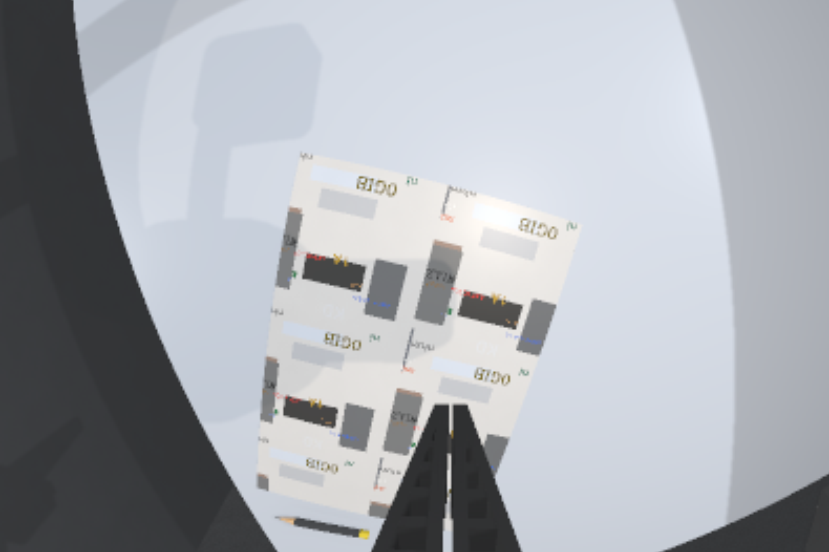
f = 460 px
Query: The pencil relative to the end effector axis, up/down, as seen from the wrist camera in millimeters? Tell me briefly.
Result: Roughly 232 millimetres down.
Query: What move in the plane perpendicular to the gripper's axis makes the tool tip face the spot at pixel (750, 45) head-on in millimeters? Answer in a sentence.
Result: Slide 247 millimetres to the right and 208 millimetres up.
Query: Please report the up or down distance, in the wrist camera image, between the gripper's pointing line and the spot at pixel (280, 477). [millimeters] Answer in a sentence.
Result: You need 180 millimetres down.
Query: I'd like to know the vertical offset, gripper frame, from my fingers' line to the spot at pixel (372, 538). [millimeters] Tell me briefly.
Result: 252 millimetres down.
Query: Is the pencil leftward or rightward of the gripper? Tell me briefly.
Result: Left for the pencil.
